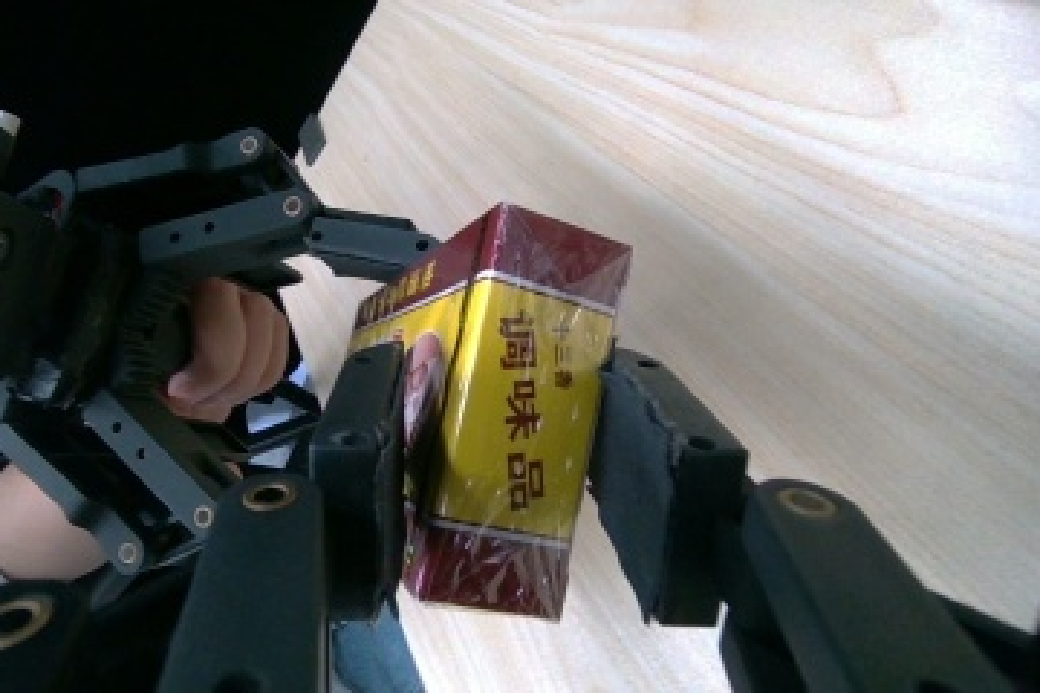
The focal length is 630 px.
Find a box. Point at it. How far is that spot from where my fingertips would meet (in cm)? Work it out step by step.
Where the fingertips would meet: pixel (485, 394), depth ≈ 11.2 cm
Box: pixel (498, 310), depth ≈ 8.7 cm
Ahead = object depth - fingertip depth = 8.7 - 11.2 = -2.5 cm
Right of the fingertips ≈ 0.0 cm
Down from the fingertips ≈ -1.4 cm
Total distance = √(ahead² + right² + down²) = √((-2.5)² + 0.0² + (-1.4)²) = 2.9 cm
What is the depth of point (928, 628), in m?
0.052
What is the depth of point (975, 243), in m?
0.138
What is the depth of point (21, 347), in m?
0.157
